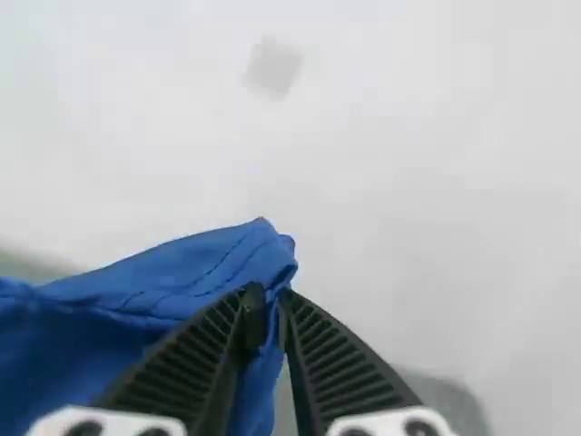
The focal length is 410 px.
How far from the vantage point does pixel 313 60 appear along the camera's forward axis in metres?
0.501

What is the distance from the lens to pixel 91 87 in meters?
0.509

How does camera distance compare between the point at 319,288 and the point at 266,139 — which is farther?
the point at 319,288

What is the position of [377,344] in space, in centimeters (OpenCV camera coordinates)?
(13.3, 21.6, 70.1)

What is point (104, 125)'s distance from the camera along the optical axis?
1.739ft

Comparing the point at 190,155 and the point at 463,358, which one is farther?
the point at 463,358

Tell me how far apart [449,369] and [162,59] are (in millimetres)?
656

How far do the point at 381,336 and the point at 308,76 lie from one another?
1.449ft

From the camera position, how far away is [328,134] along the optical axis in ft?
1.785

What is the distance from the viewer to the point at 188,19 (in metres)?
0.478

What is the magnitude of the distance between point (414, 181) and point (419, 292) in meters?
0.195

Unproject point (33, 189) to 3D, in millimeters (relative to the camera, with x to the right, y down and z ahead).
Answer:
(-365, -40, 564)

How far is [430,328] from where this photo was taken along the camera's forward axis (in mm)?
694

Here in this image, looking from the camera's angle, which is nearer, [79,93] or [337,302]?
[79,93]

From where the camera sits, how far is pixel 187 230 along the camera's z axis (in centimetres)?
60.0

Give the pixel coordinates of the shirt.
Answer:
(136,301)

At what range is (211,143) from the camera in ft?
1.790

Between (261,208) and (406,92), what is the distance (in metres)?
0.249
